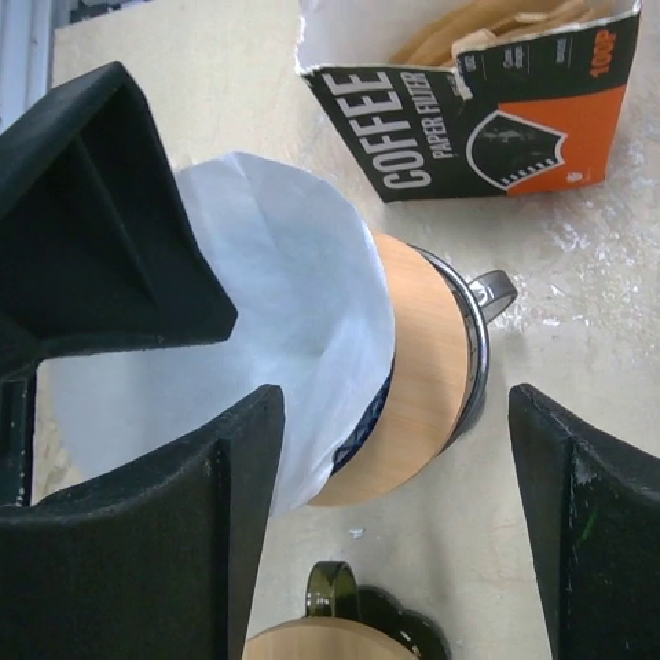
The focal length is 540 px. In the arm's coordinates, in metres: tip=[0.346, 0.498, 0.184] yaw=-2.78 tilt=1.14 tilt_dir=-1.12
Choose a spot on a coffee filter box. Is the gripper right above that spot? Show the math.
Coffee filter box: at (517, 120)
Spot straight below the gripper: (431, 415)
Offset right in the image ≈ 0.041 m
Offset up in the image ≈ 0.135 m
Image right, in the arm's axes = (cos(yaw), sin(yaw)) = (cos(-2.78), sin(-2.78)) = (-0.935, -0.354)
Image up, in the arm's axes = (-sin(yaw), cos(yaw)) = (0.354, -0.935)
Move = offset right × image right + offset up × image up = 0.041 × (-0.935, -0.354) + 0.135 × (0.354, -0.935) = (0.009, -0.141) m
New position = tip + move = (0.346, 0.498) + (0.009, -0.141) = (0.355, 0.357) m
Distance to move = √(0.009² + (-0.141)²) = 0.141 m
Lined up (within 0.02 m)? 0.141 ≥ 0.02, so no
